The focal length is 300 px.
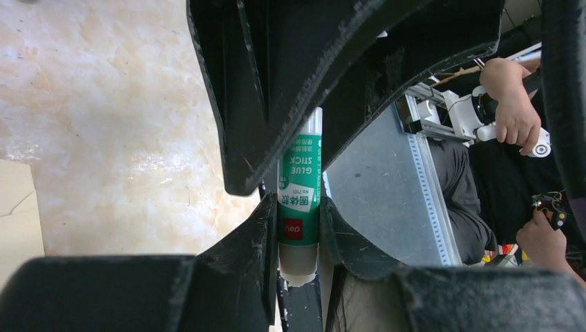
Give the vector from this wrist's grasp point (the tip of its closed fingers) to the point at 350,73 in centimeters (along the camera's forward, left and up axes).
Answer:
(0.7, -2.8, 6.8)

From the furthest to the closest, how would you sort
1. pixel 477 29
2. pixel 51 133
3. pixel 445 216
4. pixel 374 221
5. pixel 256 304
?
pixel 445 216, pixel 374 221, pixel 51 133, pixel 477 29, pixel 256 304

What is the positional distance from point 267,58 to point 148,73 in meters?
0.26

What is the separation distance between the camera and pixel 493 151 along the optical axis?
3.405 feet

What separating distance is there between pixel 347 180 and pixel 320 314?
0.21 meters

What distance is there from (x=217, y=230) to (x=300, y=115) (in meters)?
0.25

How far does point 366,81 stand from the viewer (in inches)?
6.00

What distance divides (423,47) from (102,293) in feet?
0.49

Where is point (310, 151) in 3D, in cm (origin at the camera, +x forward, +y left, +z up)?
(12.7, -0.5, 0.6)

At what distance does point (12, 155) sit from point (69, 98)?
6.4 centimetres

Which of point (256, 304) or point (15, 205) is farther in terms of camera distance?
point (15, 205)

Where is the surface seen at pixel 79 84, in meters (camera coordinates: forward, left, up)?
(0.266, 0.196, 0.073)

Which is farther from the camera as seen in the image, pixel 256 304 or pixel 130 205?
pixel 130 205

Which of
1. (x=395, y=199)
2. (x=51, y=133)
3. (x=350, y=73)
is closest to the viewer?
(x=350, y=73)

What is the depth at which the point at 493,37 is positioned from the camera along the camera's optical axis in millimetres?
126

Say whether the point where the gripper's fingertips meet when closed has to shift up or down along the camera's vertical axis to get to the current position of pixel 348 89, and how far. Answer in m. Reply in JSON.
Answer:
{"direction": "up", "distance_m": 0.060}

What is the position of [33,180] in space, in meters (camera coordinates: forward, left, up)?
(0.225, 0.201, -0.011)

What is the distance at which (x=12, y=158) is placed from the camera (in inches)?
8.67

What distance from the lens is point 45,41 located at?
25.6 cm

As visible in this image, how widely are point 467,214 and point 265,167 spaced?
1.03 metres

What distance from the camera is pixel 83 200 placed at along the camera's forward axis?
24.3cm

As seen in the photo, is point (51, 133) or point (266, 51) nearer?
point (266, 51)

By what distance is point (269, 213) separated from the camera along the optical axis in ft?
0.38

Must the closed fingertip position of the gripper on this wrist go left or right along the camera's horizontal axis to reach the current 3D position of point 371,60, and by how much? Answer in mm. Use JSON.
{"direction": "right", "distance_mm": 37}

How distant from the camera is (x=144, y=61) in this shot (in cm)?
31.6

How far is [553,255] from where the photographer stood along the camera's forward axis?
0.75 meters

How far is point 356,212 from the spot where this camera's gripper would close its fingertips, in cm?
36.5
